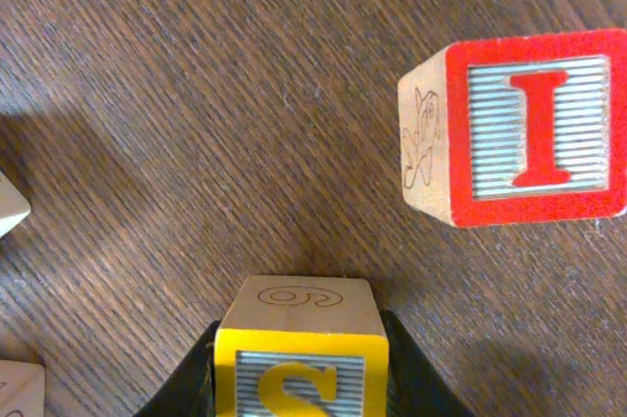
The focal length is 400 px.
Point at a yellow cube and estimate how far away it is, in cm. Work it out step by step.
Location: (300, 347)
Edge pixels: (214, 348), (388, 348)
Size in the image = 388 - 214 = 174 px
Physical size ≈ 3.1 cm
Distance from the camera = focal length * physical size / size in the image = 400 * 3.1 / 174 = 7.1 cm
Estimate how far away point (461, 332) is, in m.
0.104
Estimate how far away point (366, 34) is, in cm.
9.6
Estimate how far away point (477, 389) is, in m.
0.106
